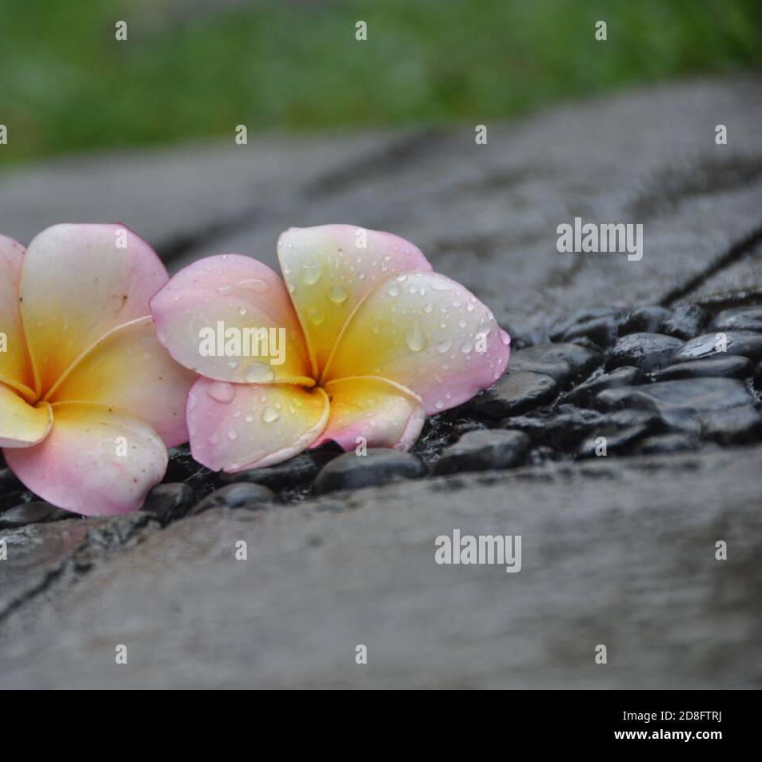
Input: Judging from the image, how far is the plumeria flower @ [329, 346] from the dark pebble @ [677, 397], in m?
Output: 0.070
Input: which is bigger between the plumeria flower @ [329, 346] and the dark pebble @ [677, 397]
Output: plumeria flower
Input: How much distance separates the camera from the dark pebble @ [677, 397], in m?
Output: 0.352
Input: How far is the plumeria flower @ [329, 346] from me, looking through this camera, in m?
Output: 0.366
